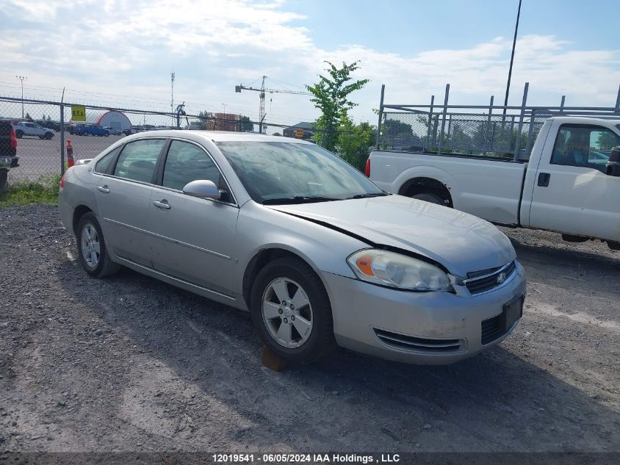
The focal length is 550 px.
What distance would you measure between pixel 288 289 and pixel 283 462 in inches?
45.6

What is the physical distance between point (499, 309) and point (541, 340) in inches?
53.1

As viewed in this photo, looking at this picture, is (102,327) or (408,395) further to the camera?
(102,327)

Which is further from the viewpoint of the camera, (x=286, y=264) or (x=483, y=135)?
(x=483, y=135)

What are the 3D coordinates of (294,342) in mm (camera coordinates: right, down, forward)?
(-103, 722, 3596)

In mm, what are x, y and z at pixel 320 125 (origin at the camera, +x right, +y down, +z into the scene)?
(331, -3313, 17063)

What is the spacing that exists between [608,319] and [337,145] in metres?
12.4

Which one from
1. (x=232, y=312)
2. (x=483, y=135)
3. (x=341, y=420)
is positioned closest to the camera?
(x=341, y=420)

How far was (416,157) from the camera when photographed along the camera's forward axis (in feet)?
27.0

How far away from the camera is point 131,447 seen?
9.27 ft

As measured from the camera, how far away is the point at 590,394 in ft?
11.9

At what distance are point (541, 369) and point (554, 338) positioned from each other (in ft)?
2.36

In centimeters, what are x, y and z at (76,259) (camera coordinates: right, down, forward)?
(-261, 30, 614)

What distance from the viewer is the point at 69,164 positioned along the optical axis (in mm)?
11489

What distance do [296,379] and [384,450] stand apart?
92 centimetres

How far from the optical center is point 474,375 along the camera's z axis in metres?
3.82

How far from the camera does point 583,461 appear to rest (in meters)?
2.87

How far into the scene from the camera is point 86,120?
441 inches

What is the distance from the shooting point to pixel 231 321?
180 inches

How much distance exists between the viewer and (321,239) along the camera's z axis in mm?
3453

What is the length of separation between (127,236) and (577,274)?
17.4 ft

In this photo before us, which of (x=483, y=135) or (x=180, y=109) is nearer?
(x=483, y=135)

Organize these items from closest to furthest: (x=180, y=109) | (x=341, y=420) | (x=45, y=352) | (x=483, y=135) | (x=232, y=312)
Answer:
(x=341, y=420) → (x=45, y=352) → (x=232, y=312) → (x=483, y=135) → (x=180, y=109)
